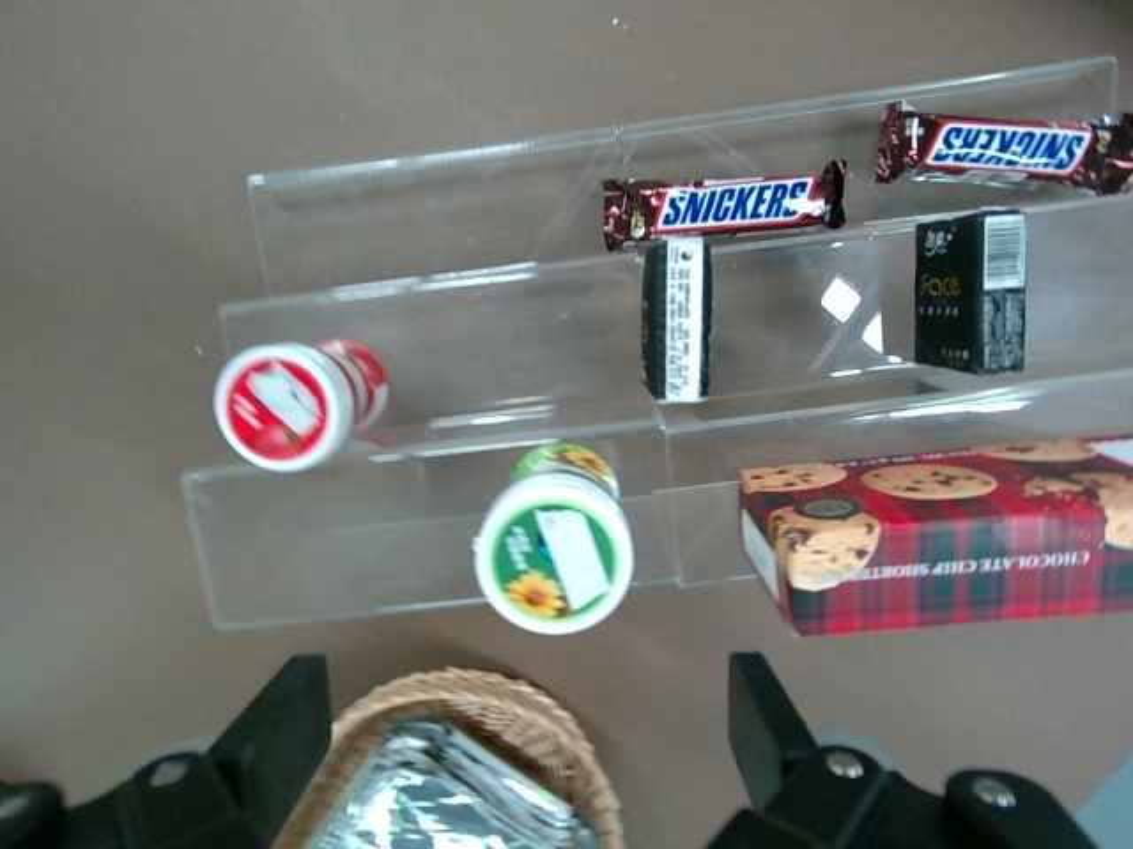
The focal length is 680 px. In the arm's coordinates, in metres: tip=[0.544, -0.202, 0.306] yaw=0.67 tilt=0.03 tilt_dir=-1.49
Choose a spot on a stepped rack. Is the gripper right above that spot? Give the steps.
Stepped rack: pixel (441, 443)
Going straight down, the gripper lands at: (551, 544)
Offset right in the image ≈ -0.057 m
Offset up in the image ≈ 0.020 m
Image right, in the arm's axes = (cos(yaw), sin(yaw)) = (cos(0.67), sin(0.67)) = (0.784, 0.621)
Image up, in the arm's axes = (-sin(yaw), cos(yaw)) = (-0.621, 0.784)
Move = offset right × image right + offset up × image up = -0.057 × (0.784, 0.621) + 0.020 × (-0.621, 0.784) = (-0.057, -0.020) m
New position = tip + move = (0.544, -0.202) + (-0.057, -0.020) = (0.487, -0.222) m
Length of the move = √((-0.057)² + (-0.020)²) = 0.060 m
Lined up (within 0.02 m)? 0.060 ≥ 0.02, so no
